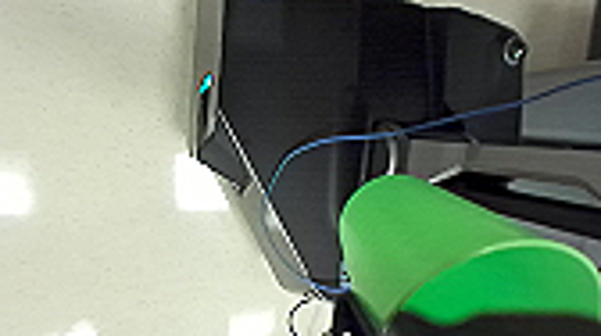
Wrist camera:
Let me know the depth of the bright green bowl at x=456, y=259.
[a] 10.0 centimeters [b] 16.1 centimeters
[a]
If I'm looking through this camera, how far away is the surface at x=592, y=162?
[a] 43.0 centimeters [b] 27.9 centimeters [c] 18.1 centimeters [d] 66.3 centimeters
[b]
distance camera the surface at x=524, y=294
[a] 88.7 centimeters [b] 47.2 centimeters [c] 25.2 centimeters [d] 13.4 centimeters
[d]
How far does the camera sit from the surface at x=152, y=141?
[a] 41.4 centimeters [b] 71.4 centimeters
[b]
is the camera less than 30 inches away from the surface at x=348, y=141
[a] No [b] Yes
[b]
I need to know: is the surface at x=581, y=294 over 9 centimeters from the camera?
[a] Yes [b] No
[a]
